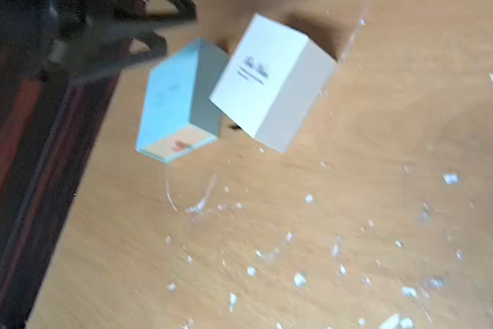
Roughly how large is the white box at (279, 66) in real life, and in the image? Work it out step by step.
Physical span ≈ 7.8 cm
Edge pixels: (243, 129), (300, 32)
Apparent span = √((300 - 243)² + (129 - 32)²) = 113 px
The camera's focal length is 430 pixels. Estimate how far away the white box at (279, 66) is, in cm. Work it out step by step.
Depth = focal length · physical span / apparent span = 430 · 7.8 / 113 = 29.7 cm
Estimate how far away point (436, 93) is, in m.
0.258
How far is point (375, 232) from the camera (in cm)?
25.8
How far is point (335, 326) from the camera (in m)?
0.257
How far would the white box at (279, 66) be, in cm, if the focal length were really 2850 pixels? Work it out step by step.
Depth = focal length · physical span / apparent span = 2850 · 7.8 / 113 = 196.7 cm
